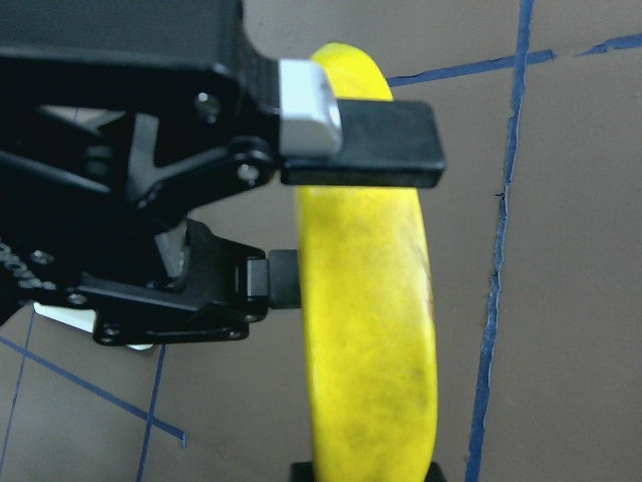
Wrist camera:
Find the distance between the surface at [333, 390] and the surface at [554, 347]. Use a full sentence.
A straight line from the surface at [333, 390] to the surface at [554, 347] would be 26.9cm long.

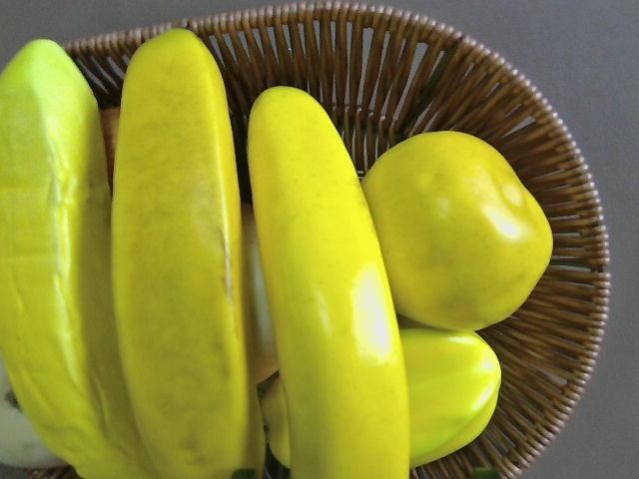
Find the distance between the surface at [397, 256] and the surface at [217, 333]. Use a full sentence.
A straight line from the surface at [397, 256] to the surface at [217, 333] would be 6.6cm long.

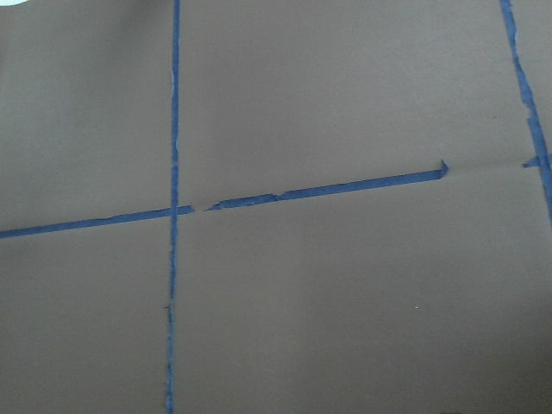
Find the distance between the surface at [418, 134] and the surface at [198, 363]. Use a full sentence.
A straight line from the surface at [418, 134] to the surface at [198, 363] would be 33.9cm long.

